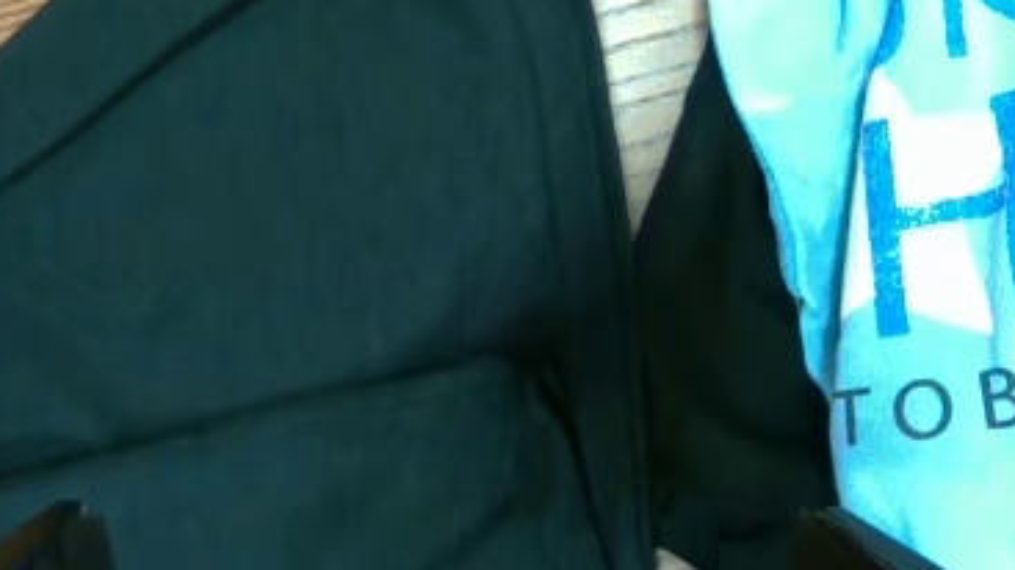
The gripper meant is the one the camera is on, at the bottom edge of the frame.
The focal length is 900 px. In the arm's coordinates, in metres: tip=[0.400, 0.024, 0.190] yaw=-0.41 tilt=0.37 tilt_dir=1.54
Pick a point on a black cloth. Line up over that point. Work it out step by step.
Black cloth: at (739, 408)
Where the gripper would land: (534, 283)
Gap right in the image ≈ 0.061 m
Gap up in the image ≈ -0.032 m
Image right, in the arm's axes = (cos(yaw), sin(yaw)) = (cos(-0.41), sin(-0.41)) = (0.917, -0.399)
Image up, in the arm's axes = (-sin(yaw), cos(yaw)) = (0.399, 0.917)
Move = gap right × image right + gap up × image up = 0.061 × (0.917, -0.399) + (-0.032) × (0.399, 0.917) = (0.043, -0.054) m
New position = tip + move = (0.400, 0.024) + (0.043, -0.054) = (0.443, -0.030) m
Length of the move = √(0.043² + (-0.054)²) = 0.069 m
Lined up already (within 0.02 m)? 0.069 ≥ 0.02, so no
